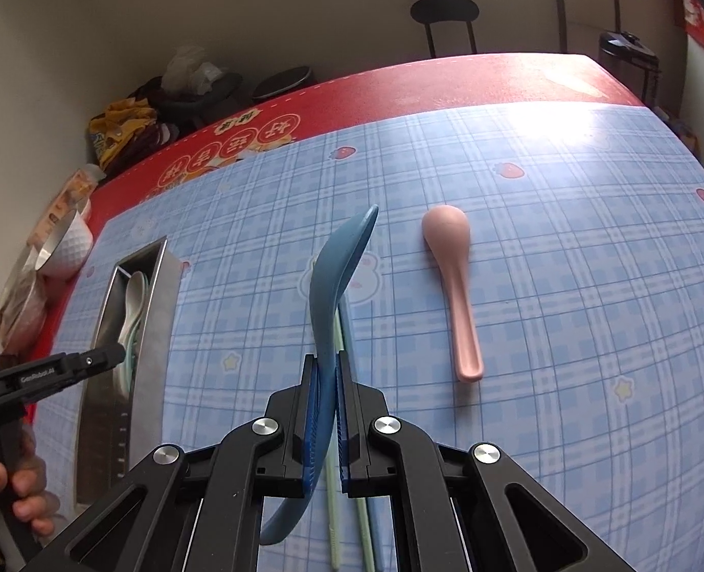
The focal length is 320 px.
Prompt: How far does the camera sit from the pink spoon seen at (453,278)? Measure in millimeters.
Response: 206 millimeters

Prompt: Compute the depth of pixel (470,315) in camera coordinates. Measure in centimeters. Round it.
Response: 19 centimeters

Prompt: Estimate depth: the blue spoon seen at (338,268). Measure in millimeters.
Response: 117 millimeters

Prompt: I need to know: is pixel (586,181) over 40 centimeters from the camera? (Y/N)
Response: N

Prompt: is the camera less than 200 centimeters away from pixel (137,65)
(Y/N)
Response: Y

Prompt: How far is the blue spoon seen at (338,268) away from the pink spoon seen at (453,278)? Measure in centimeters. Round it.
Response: 12 centimeters

